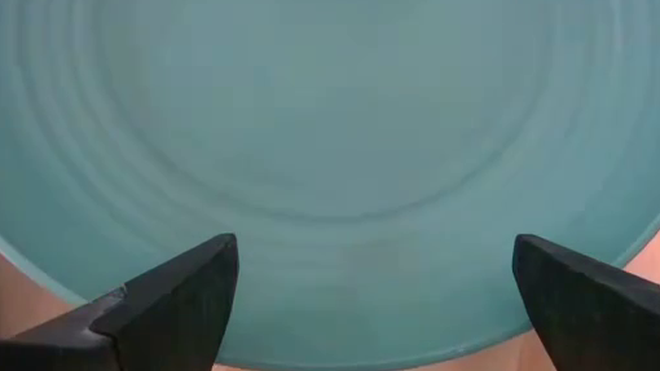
Depth to the point at column 251, row 92, please. (Unit: centimeters) Format: JSON
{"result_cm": 15.0}
What is the direct line distance between the point at column 97, row 350 and the point at column 467, row 309 (centimeters)? Format: JSON
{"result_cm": 8.9}
How far from the camera would you say the point at column 26, row 58 is (centimeters)? Format: JSON
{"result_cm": 13.8}
Along the viewing direction, how far away is the point at column 315, row 336 (centimeters)? Format: JSON
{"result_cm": 10.9}
Distance, the point at column 118, row 319 to the point at column 315, row 336 (centimeters)? Format: JSON
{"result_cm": 5.7}
Depth to the point at column 467, row 309, please. (Unit: centimeters) Format: JSON
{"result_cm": 11.2}
What distance separates the point at column 97, row 350 from the camera (centimeters)? Format: JSON
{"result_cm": 5.5}
